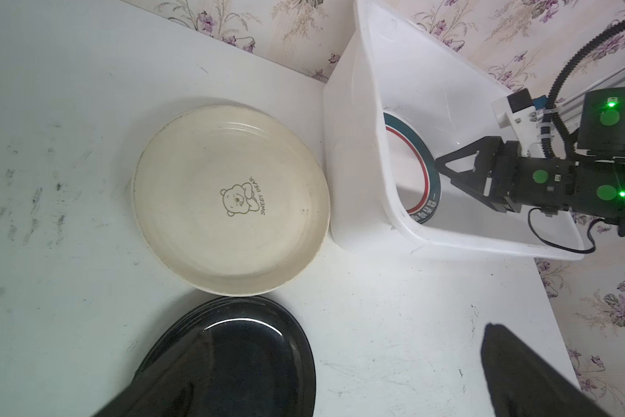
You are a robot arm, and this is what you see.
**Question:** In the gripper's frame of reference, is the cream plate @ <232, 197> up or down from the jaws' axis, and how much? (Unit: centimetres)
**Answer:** The gripper should go 6.4 centimetres down.

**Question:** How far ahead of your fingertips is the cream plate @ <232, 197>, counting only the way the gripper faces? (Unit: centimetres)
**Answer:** The cream plate @ <232, 197>: 20.9 centimetres.

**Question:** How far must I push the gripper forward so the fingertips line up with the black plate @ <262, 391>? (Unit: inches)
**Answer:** About 3.4 inches.

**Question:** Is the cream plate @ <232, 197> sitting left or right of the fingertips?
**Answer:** Left for the cream plate @ <232, 197>.

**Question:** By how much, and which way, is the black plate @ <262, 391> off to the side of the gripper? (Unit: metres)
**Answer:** 0.078 metres to the left, approximately.

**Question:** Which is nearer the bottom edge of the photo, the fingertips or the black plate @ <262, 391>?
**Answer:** The black plate @ <262, 391> is nearer the bottom of the photo than the fingertips.

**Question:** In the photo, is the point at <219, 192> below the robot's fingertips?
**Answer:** No.

